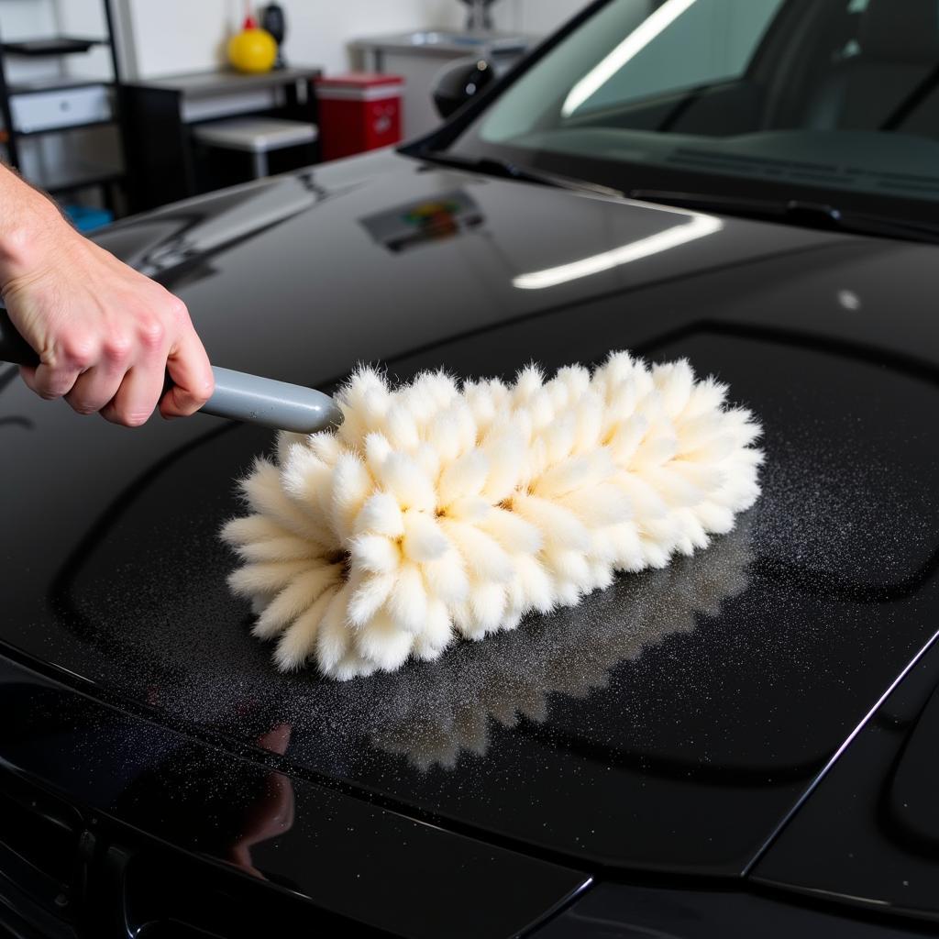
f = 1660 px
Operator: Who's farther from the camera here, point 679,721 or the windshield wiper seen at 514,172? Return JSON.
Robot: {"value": "windshield wiper seen at 514,172"}
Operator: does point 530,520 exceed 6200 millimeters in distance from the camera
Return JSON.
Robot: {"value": false}
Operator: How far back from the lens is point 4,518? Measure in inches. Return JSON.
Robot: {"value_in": 112.6}
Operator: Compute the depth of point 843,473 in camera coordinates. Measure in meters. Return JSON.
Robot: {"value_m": 2.849}
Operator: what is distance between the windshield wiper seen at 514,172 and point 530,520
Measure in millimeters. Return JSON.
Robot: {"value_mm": 1148}
